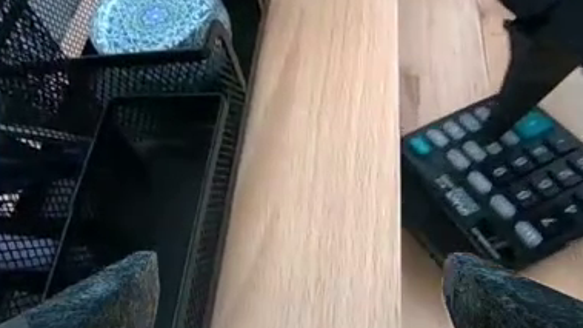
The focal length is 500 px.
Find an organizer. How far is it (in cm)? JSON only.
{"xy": [119, 139], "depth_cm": 21.6}
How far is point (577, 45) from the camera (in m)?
0.229
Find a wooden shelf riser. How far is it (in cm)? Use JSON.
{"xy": [320, 139], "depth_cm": 21.7}
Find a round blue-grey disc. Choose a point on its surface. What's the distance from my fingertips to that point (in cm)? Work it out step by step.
Where the fingertips would meet: at (307, 277), depth ≈ 11.0 cm
Round blue-grey disc: at (156, 8), depth ≈ 22.2 cm
Ahead = object depth - fingertip depth = 22.2 - 11.0 = 11.2 cm
Right of the fingertips ≈ -5.7 cm
Down from the fingertips ≈ -10.0 cm
Straight-line distance = √(ahead² + right² + down²) = √(11.2² + (-5.7)² + (-10.0)²) = 16.1 cm
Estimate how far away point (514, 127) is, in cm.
33.3
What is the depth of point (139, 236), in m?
0.197
